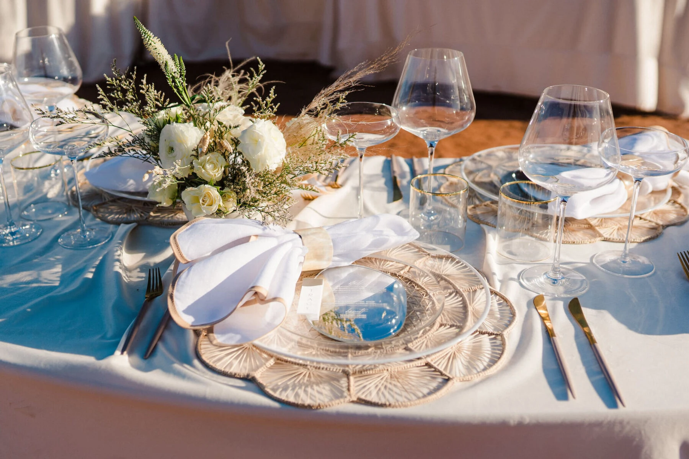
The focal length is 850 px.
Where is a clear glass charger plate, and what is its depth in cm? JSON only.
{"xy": [418, 318], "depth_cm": 96.2}
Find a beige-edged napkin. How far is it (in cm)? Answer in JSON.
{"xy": [261, 270], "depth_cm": 95.0}
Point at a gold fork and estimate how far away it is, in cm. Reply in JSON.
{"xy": [147, 303], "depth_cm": 101.8}
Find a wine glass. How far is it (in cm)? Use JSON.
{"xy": [566, 165], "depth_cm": 101.9}
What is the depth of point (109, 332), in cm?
98.4
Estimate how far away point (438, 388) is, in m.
0.872
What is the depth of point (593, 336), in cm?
95.6
